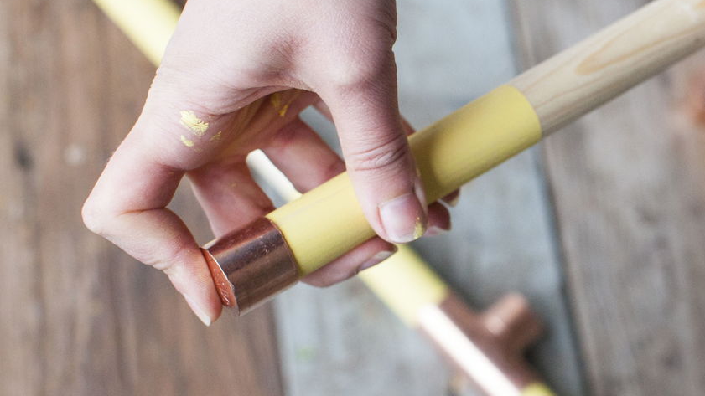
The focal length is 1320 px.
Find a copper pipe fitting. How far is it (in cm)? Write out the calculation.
Position in the image: (486, 343)
Opposite edges: (426, 306), (536, 381)
Apparent size = √((536 − 426)² + (381 − 306)²) = 133 px
True size ≈ 5.2 cm
Depth = focal length × true size / apparent size = 1320 × 5.2 / 133 = 51.6 cm
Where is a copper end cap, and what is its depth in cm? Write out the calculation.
Position in the image: (250, 264)
Opposite edges: (215, 287), (286, 243)
Apparent size = √((286 − 215)² + (287 − 243)²) = 84 px
True size ≈ 2.4 cm
Depth = focal length × true size / apparent size = 1320 × 2.4 / 84 = 37.7 cm
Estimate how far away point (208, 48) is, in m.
0.377
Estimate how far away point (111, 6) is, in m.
0.534
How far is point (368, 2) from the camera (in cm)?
38.0
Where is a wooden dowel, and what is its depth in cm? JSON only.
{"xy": [635, 48], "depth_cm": 41.8}
